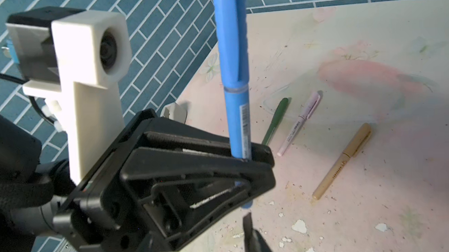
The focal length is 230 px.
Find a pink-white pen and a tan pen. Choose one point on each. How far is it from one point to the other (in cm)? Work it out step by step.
Pink-white pen: at (314, 97), depth ≈ 44.6 cm
Tan pen: at (360, 138), depth ≈ 35.9 cm
Difference in the image plane ≈ 7.0 cm
Depth difference = 44.6 − 35.9 = 8.7 cm
Distance = √(difference in the image plane² + depth difference²) = √(7.0² + 8.7²) = 11.2 cm
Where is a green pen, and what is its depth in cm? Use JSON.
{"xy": [283, 106], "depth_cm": 47.9}
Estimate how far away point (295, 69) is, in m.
0.52
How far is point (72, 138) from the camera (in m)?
0.12
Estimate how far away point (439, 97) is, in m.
0.34
